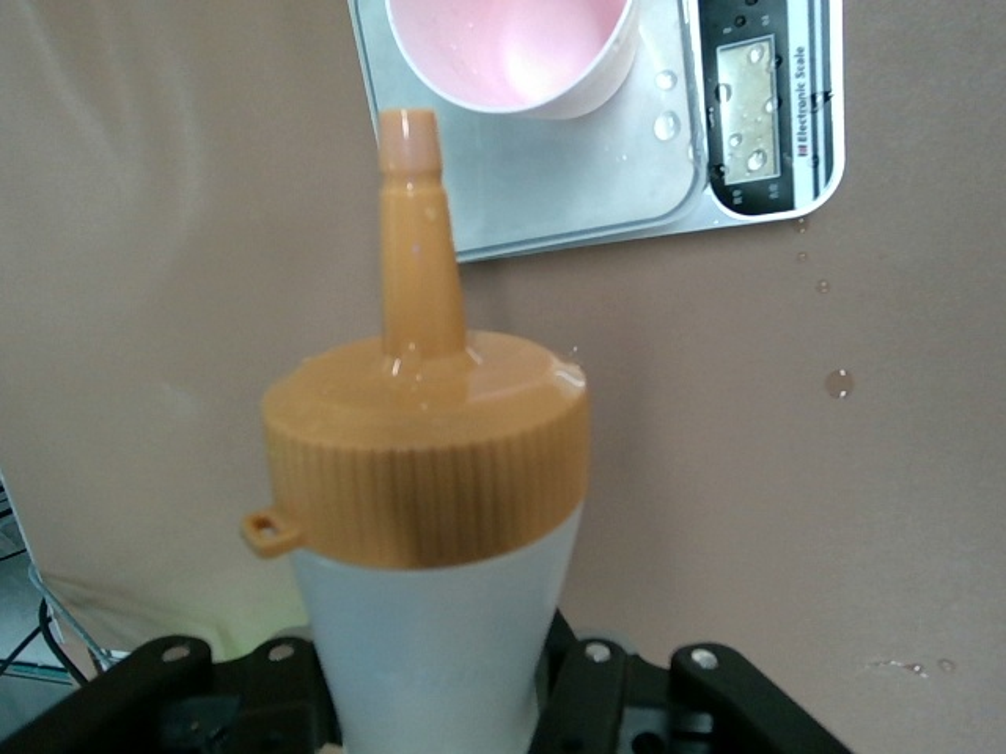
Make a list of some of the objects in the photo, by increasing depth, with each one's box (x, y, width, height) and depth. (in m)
electronic scale: [349, 0, 495, 261], 0.249 m
white cup: [385, 0, 256, 118], 0.257 m

